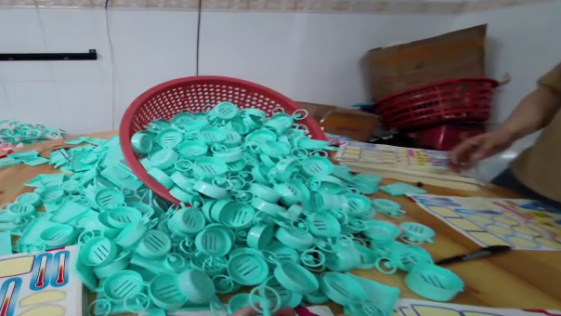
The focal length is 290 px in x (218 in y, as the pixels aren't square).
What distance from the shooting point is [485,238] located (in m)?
0.639

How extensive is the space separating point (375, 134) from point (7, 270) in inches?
83.04

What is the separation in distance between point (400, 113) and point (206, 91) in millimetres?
1540

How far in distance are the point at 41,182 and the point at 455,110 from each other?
6.328ft

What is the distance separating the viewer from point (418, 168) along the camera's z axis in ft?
2.969

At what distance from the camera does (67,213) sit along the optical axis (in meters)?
0.405

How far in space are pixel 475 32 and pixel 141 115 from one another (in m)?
1.778

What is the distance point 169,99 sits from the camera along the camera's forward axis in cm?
57.6

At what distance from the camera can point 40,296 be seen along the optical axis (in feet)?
0.768

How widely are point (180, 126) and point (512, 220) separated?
26.02 inches

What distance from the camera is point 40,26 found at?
1.074m

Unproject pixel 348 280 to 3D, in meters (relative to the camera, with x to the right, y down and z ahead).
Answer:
(0.077, 0.201, 0.403)

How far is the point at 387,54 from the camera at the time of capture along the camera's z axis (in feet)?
5.782

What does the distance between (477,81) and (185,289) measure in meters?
2.019

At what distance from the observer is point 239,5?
1515 millimetres

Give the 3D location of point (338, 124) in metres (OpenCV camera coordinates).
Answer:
(0.250, -0.213, 1.687)

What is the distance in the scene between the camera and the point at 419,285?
0.446 m

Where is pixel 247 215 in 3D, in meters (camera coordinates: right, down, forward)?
(-0.045, 0.105, 0.410)
